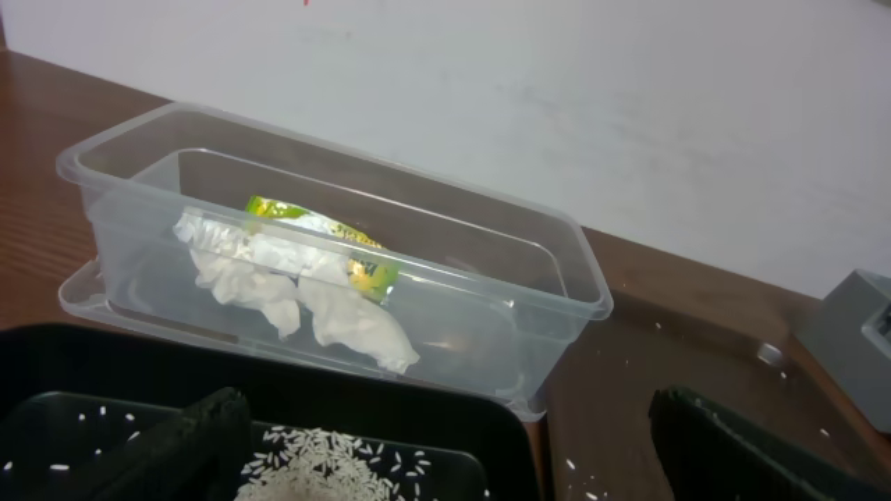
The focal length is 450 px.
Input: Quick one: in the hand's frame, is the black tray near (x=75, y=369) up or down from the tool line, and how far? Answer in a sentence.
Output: In the gripper's frame, the vertical correction needed to align with the black tray near (x=75, y=369) is 8.4 cm down.
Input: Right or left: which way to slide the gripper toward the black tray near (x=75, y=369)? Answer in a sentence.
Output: With the gripper as reference, the black tray sits to the left.
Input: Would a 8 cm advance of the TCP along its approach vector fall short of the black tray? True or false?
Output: True
